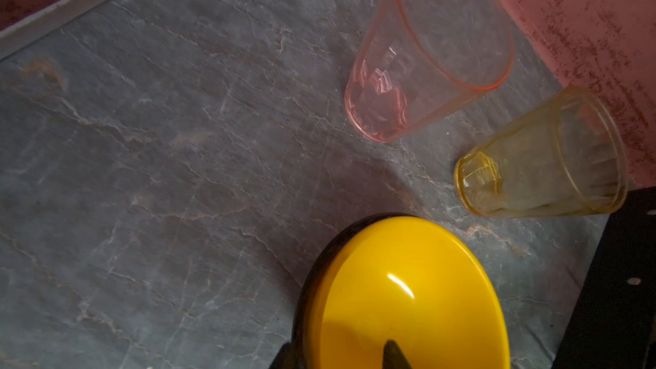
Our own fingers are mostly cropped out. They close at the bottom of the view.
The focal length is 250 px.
Prompt: Could you tell me how far to the left or right the yellow bowl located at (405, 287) is from the fingers? A rough figure will do.
Response: Right 4 cm.

Prompt: What is the remaining forward travel for the fingers to reach the yellow bowl? A rough figure will do.
Response: Approx. 6 cm.

